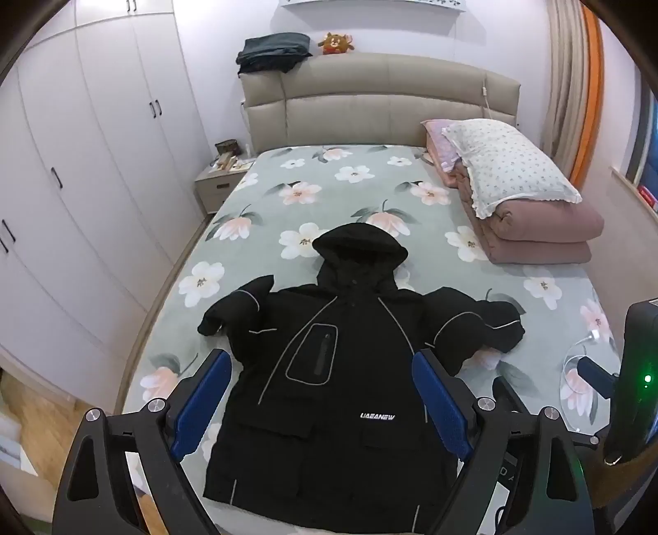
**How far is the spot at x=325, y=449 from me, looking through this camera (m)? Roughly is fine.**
0.5 m from the camera.

